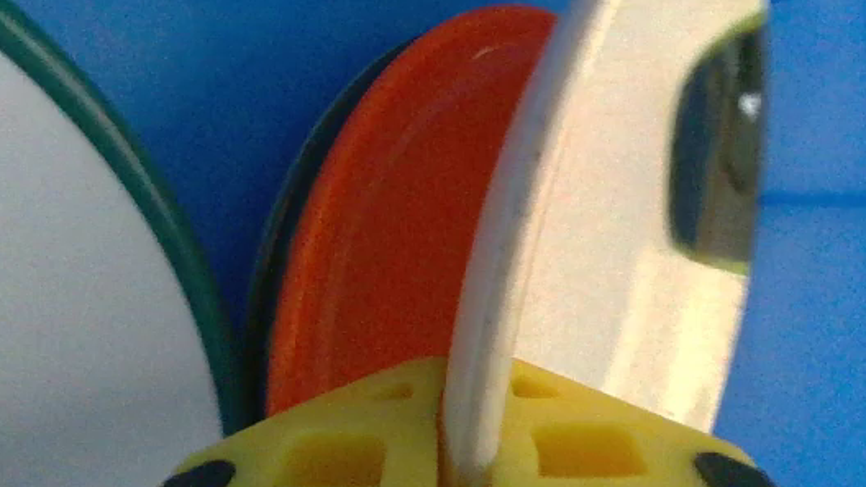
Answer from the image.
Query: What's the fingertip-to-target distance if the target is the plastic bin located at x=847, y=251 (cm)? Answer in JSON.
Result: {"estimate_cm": 13.8}
